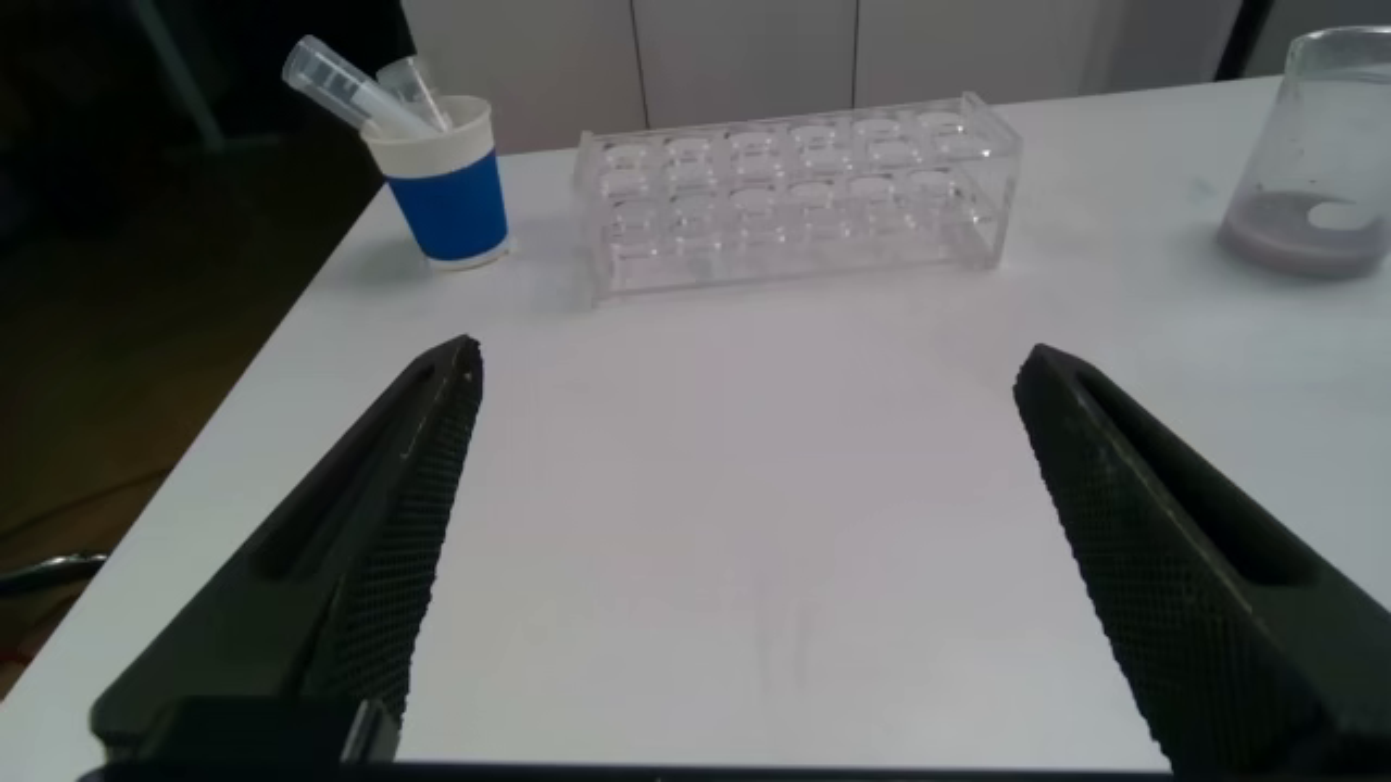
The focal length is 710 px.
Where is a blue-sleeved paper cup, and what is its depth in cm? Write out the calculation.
Position in the image: (442, 170)
Endpoints: (432, 138), (479, 264)
Size in pixels = √((479 − 432)² + (264 − 138)²) = 134 px
Real size ≈ 8.6 cm
Distance = focal length × real size / size in pixels = 710 × 8.6 / 134 = 45.6 cm
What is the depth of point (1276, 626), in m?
0.067
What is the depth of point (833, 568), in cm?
26.6
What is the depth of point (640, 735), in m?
0.226
